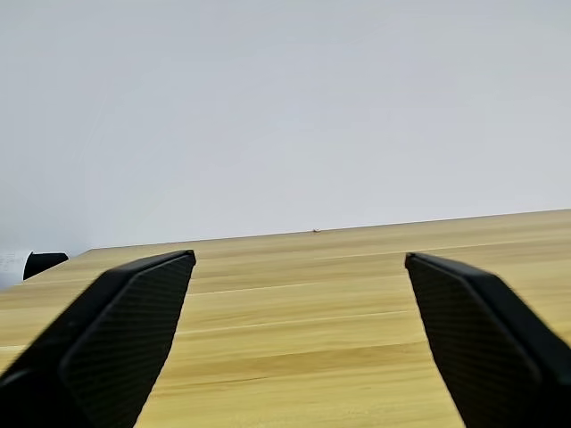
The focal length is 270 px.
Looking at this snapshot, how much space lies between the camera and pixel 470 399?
0.065 m

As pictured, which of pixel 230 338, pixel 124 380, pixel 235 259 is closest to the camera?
pixel 124 380

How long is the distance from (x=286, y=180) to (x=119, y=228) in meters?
0.520

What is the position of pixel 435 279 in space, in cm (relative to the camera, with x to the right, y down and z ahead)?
(4.3, 1.4, 7.9)

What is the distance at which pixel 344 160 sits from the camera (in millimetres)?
795

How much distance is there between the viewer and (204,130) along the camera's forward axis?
29.19 inches

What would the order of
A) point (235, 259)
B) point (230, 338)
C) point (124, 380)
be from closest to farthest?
point (124, 380)
point (230, 338)
point (235, 259)

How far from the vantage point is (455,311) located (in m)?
0.070

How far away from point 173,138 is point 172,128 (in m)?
0.025

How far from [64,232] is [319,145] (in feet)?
2.596

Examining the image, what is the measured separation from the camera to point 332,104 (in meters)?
0.747

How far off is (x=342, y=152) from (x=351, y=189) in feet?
0.380

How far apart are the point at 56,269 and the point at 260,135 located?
65.0cm

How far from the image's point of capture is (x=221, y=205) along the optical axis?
0.809 m

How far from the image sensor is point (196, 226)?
2.697 ft

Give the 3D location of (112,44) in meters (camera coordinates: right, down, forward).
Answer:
(-0.434, -0.458, 0.659)

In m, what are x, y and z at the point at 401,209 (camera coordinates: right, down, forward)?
(0.350, -0.065, 0.851)

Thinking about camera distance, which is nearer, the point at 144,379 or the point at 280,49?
the point at 144,379

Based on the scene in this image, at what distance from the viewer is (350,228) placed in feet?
2.915

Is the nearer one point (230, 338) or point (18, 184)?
point (230, 338)

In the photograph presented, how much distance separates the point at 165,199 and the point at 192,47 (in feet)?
1.318

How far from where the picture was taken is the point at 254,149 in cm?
76.7
